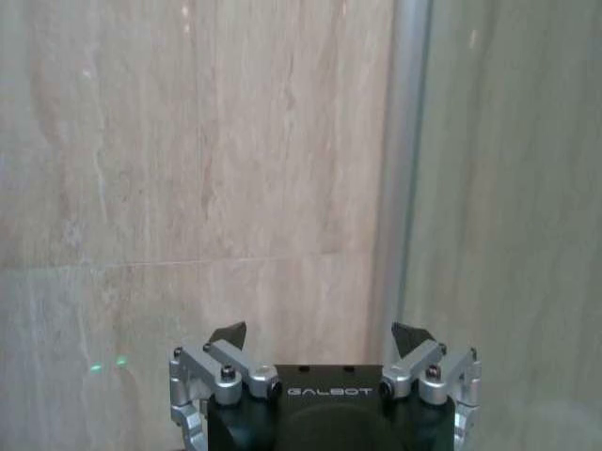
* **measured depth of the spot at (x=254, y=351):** 48.8 centimeters
